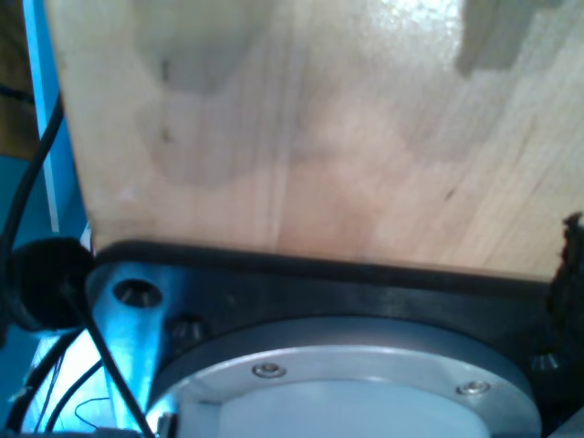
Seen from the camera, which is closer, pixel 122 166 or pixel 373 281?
pixel 122 166

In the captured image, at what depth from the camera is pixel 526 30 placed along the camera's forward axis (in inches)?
3.66

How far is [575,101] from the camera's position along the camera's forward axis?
10.3 centimetres

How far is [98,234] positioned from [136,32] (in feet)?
0.178

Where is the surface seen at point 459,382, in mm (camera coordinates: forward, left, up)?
(147, -45, -42)

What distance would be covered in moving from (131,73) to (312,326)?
0.070 meters

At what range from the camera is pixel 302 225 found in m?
0.128

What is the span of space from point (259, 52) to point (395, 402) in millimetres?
91

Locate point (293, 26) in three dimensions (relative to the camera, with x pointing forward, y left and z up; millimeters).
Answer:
(93, -1, 33)

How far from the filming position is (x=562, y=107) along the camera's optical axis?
103mm

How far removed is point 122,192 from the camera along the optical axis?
121mm

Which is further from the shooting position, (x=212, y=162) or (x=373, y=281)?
(x=373, y=281)

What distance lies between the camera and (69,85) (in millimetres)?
102

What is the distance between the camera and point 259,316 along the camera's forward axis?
14.3 centimetres

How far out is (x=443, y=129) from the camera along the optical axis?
10.7cm

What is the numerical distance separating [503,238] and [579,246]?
1.6cm

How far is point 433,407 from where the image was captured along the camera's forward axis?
0.143m

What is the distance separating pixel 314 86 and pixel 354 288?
56 millimetres

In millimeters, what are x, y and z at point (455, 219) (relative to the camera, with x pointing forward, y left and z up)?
(125, -37, 1)

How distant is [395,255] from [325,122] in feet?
0.141

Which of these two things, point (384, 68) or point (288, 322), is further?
point (288, 322)
